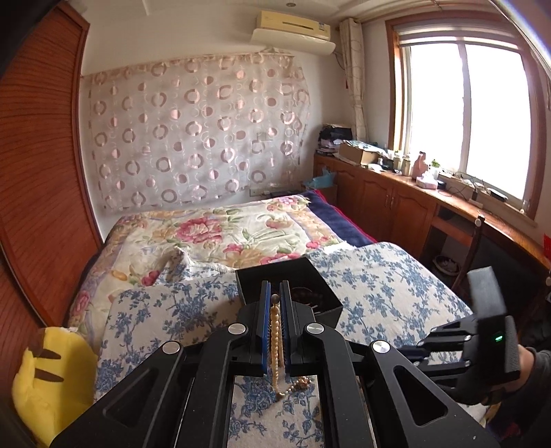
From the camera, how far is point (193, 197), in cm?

The depth is 201.8 cm.

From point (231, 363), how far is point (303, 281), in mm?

~319 mm

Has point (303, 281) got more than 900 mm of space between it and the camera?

no

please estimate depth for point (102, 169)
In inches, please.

58.7 in from the camera.

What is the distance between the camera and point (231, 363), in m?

Roughly 0.065 m from the viewpoint.

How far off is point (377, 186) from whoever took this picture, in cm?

The camera is 153.3 cm from point (377, 186).

